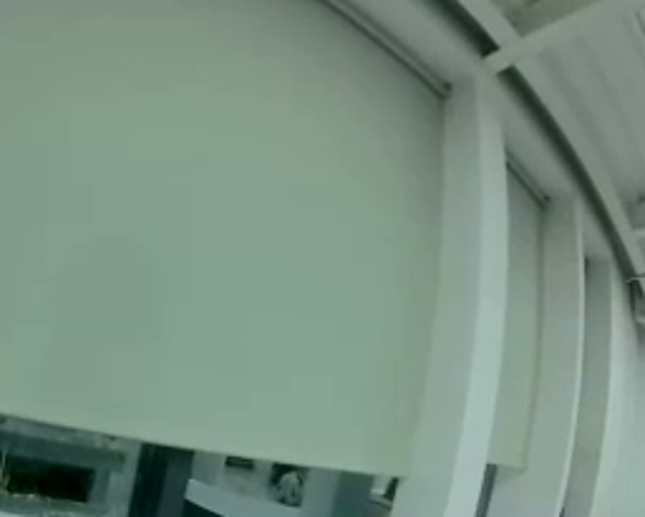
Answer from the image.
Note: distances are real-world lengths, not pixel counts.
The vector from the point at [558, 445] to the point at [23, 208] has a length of 94.4 inches.
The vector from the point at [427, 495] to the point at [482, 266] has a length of 30.9 inches.
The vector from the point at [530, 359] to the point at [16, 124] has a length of 91.0 inches.
